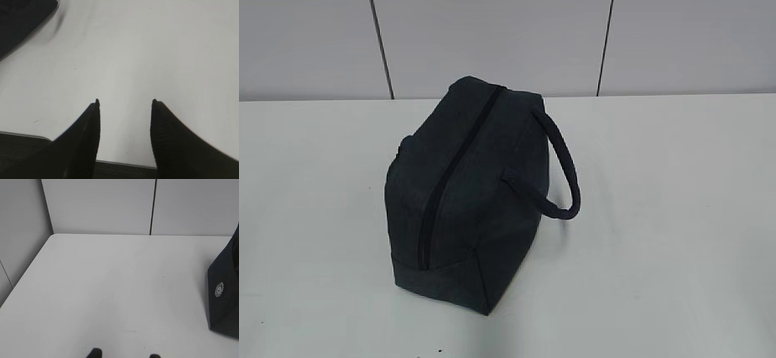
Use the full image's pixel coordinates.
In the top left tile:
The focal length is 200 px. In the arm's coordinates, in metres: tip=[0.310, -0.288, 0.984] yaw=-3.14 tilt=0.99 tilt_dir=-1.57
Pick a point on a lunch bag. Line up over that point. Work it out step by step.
Lunch bag: at (20, 13)
Where the gripper would land: (121, 168)
Error right in the picture ≈ -0.200 m
Error up in the picture ≈ 0.276 m
Picture right, in the arm's axes = (cos(yaw), sin(yaw)) = (cos(-3.14), sin(-3.14)) = (-1.000, -0.002)
Picture up, in the arm's axes = (-sin(yaw), cos(yaw)) = (0.002, -1.000)
Move = error right * picture right + error up * picture up = -0.200 * (-1.000, -0.002) + 0.276 * (0.002, -1.000) = (0.201, -0.276) m
Goal = tip + move = (0.310, -0.288) + (0.201, -0.276) = (0.511, -0.564) m
Length of the move = sqrt(0.201^2 + (-0.276)^2) = 0.341 m
Lined up to begin with (within 0.02 m)? 0.341 >= 0.02, so no
